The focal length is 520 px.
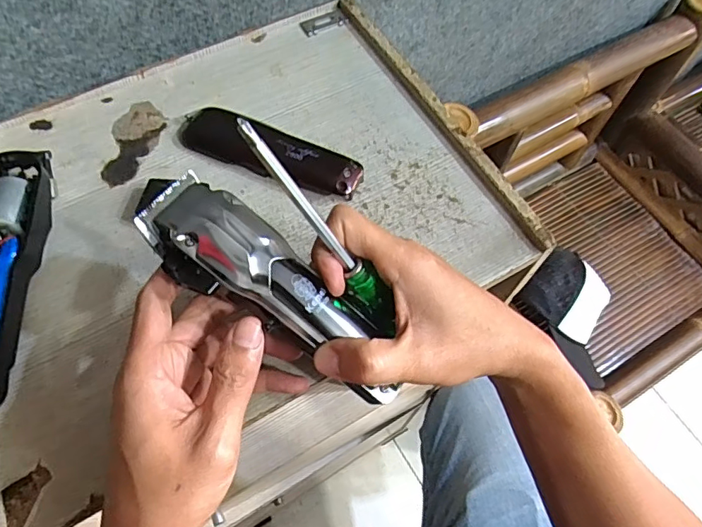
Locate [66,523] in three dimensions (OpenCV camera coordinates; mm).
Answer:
(-163, 148, 298)

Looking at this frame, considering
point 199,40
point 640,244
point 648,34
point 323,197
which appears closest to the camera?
point 323,197

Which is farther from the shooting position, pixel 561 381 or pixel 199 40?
pixel 199 40

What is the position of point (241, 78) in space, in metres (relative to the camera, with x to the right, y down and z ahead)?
(-0.093, -0.157, 0.443)

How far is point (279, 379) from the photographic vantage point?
12.25 inches

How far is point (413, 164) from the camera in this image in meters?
0.407

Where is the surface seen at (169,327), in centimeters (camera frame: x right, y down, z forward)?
(-9.8, 3.5, 28.3)

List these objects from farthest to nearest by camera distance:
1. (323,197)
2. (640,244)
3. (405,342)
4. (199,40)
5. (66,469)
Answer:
1. (640,244)
2. (199,40)
3. (323,197)
4. (66,469)
5. (405,342)

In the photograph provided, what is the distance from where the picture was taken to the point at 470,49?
728mm

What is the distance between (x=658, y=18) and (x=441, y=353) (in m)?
0.965

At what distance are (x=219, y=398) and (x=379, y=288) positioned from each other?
10.4 cm

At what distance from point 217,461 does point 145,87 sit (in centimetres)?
31.9

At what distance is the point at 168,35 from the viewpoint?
18.41 inches

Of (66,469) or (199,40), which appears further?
(199,40)

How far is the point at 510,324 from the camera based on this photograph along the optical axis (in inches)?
11.82

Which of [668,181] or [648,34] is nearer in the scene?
[648,34]

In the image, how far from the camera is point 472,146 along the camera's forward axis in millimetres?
406

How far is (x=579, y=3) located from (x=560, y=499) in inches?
28.66

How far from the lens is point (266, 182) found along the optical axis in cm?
39.6

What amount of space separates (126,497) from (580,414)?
10.16 inches

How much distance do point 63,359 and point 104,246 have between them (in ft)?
0.269

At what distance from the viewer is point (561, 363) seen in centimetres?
31.1

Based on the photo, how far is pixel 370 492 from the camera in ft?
3.730
